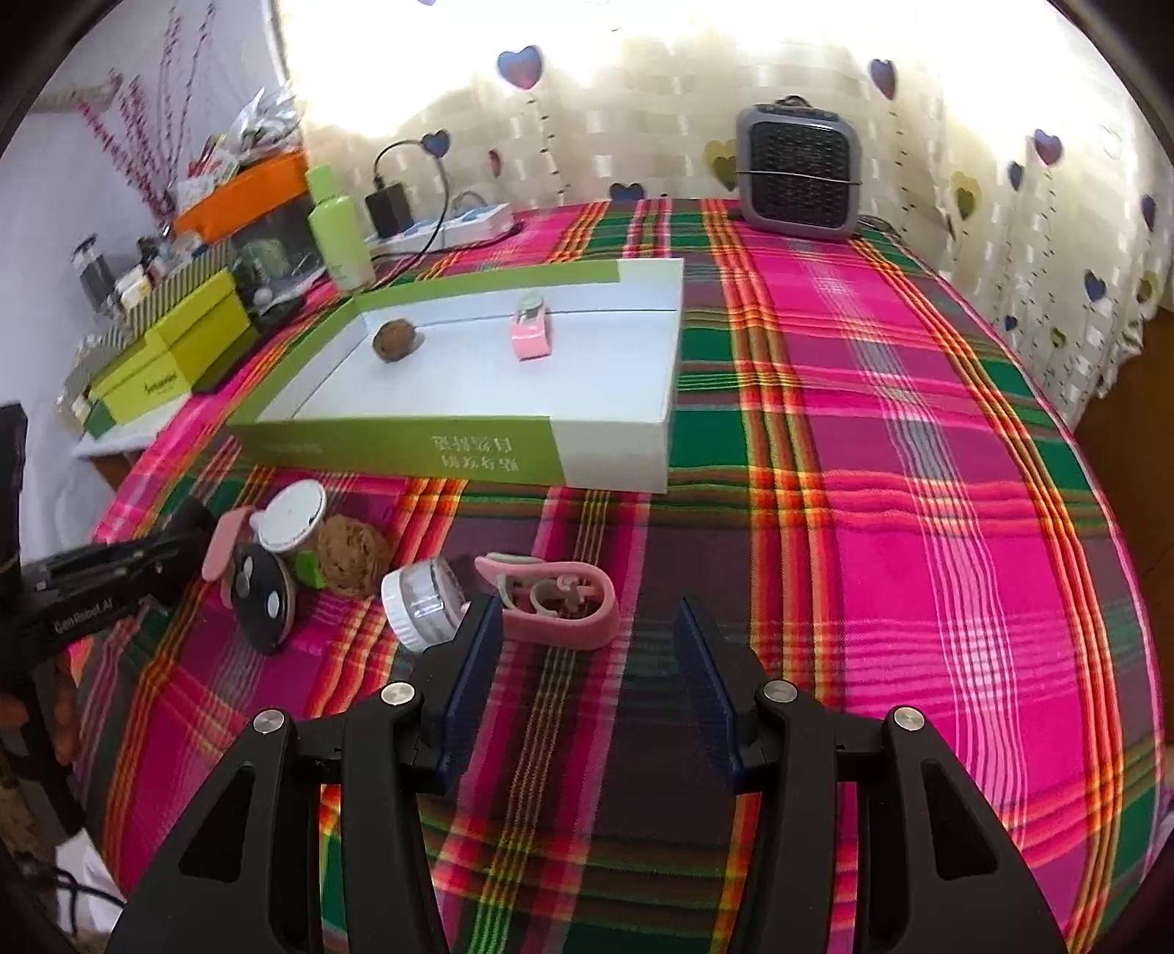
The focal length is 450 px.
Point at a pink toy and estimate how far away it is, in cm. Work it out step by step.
Position in the image: (564, 604)
Endpoints: (541, 644), (550, 562)
Size in the image = sqrt((550 - 541)^2 + (644 - 562)^2) = 82 px
Actual size ≈ 2.5 cm
Distance from the camera = focal length * actual size / size in the image = 450 * 2.5 / 82 = 13.7 cm
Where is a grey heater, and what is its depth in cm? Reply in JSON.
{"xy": [797, 153], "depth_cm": 27.9}
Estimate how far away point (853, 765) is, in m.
0.06
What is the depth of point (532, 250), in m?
0.38
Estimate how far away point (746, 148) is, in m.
0.30
